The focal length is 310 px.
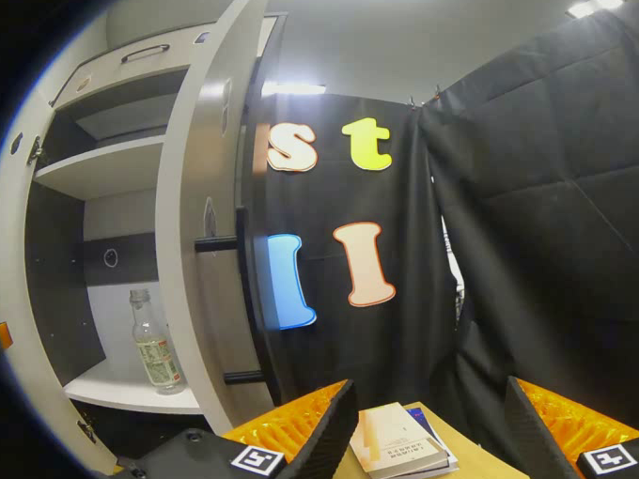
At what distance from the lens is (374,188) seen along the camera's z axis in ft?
3.733

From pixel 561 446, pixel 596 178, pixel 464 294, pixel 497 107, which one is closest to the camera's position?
pixel 561 446

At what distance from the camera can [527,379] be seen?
0.615 meters

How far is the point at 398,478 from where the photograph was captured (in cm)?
41.7

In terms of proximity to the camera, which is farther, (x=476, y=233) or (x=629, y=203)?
(x=476, y=233)

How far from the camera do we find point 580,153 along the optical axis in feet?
1.594

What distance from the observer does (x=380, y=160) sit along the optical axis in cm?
118.7

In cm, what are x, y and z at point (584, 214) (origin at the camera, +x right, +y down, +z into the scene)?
(59.7, -8.1, 48.3)

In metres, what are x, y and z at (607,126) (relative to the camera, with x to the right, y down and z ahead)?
(0.618, -0.333, 0.401)

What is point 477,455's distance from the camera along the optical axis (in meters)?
0.449

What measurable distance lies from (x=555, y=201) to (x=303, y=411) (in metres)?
0.771

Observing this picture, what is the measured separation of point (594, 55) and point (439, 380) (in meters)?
1.368

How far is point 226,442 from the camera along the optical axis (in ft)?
0.253

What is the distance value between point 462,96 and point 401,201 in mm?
553

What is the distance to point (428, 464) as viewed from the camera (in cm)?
41.8

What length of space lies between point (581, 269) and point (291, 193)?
36.64 inches

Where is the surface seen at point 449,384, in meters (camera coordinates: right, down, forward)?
(0.466, 0.654, 0.959)

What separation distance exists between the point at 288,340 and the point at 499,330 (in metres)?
0.669

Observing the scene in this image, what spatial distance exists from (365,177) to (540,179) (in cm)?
66.9

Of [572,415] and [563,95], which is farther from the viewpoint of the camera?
[563,95]

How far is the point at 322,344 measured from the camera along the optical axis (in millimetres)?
912

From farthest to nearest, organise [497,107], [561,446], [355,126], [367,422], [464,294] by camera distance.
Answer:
[355,126] → [464,294] → [497,107] → [367,422] → [561,446]

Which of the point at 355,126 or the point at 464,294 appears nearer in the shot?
the point at 464,294
